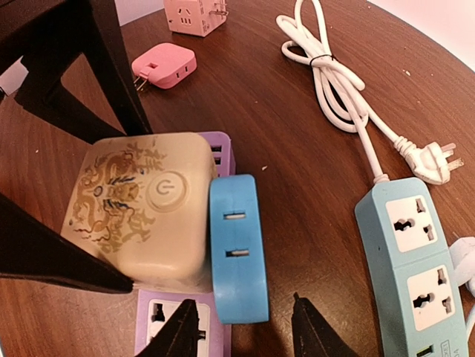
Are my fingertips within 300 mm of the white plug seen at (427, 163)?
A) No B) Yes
B

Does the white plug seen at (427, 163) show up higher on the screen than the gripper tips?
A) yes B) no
A

